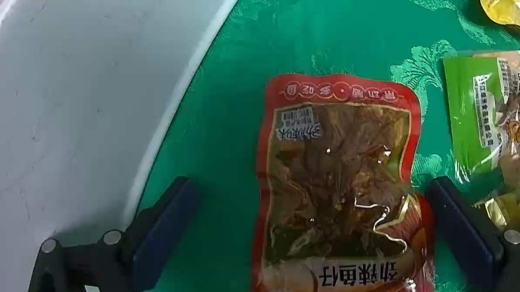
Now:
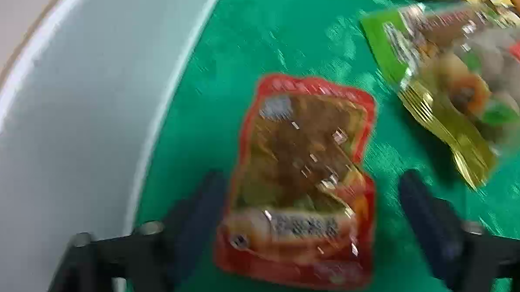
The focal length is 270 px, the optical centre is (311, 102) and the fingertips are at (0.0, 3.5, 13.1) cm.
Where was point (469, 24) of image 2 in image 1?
out of view
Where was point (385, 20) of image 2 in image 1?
[477, 73]
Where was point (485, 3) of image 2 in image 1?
out of view
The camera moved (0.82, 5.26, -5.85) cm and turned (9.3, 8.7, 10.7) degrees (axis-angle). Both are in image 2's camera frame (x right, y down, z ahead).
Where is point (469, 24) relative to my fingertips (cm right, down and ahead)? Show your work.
In image 1: out of view, so can't triangulate
Estimated depth: about 15.2 cm
Right of the camera: about 10.5 cm
Down from the camera: about -5.2 cm
From the fingertips = (right, down, depth) - fingertips = (10.5, -5.2, 15.2) - (0.0, 3.5, 13.1) = (10.5, -8.7, 2.1) cm
Between the fingers? no
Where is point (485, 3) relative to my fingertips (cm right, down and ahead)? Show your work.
In image 1: out of view, so can't triangulate
Estimated depth: about 21.9 cm
Right of the camera: about 17.7 cm
Down from the camera: about -10.1 cm
From the fingertips = (right, down, depth) - fingertips = (17.7, -10.1, 21.9) - (0.0, 3.5, 13.1) = (17.7, -13.6, 8.8) cm
Between the fingers? no
